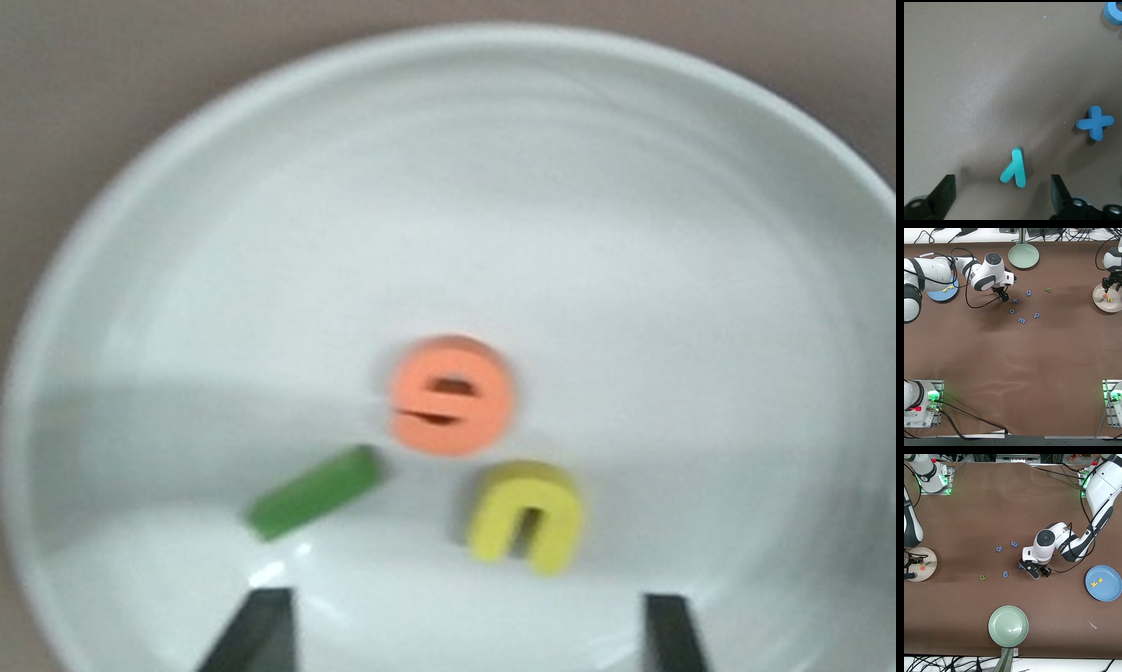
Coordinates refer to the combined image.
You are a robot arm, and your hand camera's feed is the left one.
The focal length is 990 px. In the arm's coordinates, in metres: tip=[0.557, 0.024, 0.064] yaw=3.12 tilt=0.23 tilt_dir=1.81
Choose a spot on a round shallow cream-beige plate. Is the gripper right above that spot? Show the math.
Round shallow cream-beige plate: pixel (737, 286)
Spot straight below the gripper: (469, 463)
Error right in the picture ≈ 0.057 m
Error up in the picture ≈ 0.041 m
Picture right, in the arm's axes = (cos(yaw), sin(yaw)) = (cos(3.12), sin(3.12)) = (-1.000, 0.022)
Picture up, in the arm's axes = (-sin(yaw), cos(yaw)) = (-0.022, -1.000)
Move = error right × picture right + error up × picture up = 0.057 × (-1.000, 0.022) + 0.041 × (-0.022, -1.000) = (-0.058, -0.040) m
Goal = tip + move = (0.557, 0.024) + (-0.058, -0.040) = (0.499, -0.016) m
Length of the move = √((-0.058)² + (-0.040)²) = 0.070 m
Lined up (within 0.02 m)? 0.070 ≥ 0.02, so no
